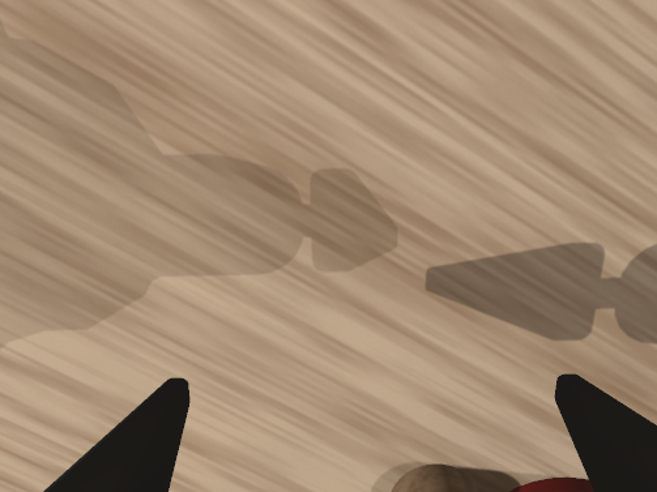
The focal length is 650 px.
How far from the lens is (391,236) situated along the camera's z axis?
0.212 m

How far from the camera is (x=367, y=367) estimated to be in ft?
0.745

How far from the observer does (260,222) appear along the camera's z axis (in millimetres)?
209

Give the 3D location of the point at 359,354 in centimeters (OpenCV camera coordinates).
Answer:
(1.1, 3.7, 22.5)

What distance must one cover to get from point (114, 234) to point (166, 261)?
0.018 m

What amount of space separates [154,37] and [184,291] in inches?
3.15

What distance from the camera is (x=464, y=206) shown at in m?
0.209

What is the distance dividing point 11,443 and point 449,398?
6.17 inches

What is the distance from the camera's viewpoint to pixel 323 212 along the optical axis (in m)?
0.208

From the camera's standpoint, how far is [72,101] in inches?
7.67

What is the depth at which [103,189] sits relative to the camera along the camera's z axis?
8.02 inches

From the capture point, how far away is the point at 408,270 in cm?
21.6

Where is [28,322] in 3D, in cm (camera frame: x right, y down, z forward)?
(-10.0, 2.6, 21.8)

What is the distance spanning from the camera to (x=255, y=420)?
23.2 cm

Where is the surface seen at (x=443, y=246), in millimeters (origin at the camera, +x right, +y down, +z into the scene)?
(38, 0, 213)
